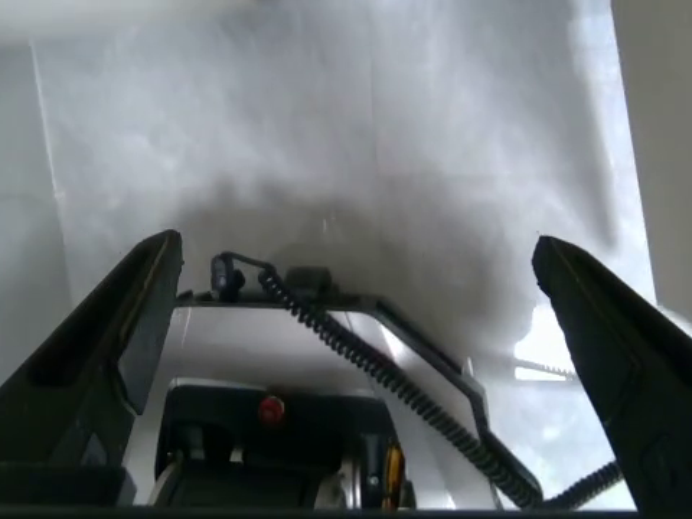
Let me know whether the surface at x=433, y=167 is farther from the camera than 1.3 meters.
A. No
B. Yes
A
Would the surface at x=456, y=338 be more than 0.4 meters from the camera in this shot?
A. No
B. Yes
B
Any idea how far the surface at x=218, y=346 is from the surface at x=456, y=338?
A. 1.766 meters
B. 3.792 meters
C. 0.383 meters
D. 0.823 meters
C
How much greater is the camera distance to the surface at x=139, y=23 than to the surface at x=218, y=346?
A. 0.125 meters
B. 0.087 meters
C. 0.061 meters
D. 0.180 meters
D
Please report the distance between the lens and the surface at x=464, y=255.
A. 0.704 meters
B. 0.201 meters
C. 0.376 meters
A
